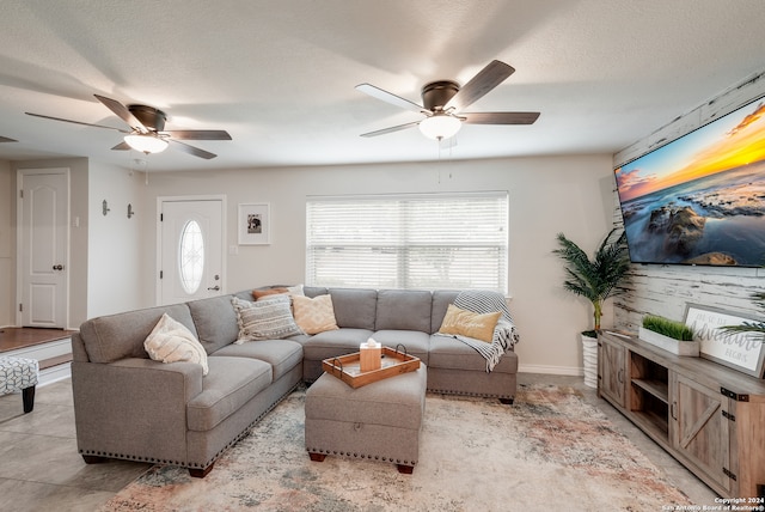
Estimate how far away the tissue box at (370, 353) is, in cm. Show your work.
Endpoints: (370, 337), (371, 371)
Actual span ≈ 23.3 cm
Apparent span = √((371 − 370)² + (371 − 337)²) = 34 px
Focal length ≈ 340 px
Distance from the camera = focal length × actual span ÷ apparent span = 340 × 23.3 ÷ 34 = 233.0 cm
